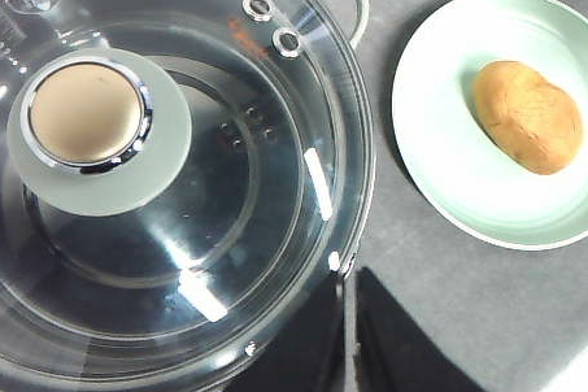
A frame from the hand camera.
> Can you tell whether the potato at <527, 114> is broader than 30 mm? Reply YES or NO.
YES
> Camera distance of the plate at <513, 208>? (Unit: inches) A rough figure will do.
Maybe 18 in.
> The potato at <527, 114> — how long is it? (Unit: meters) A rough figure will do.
About 0.09 m.
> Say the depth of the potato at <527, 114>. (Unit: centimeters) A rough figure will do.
Somewhere near 43 cm.
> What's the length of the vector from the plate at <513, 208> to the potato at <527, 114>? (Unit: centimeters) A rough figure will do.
It's about 8 cm.
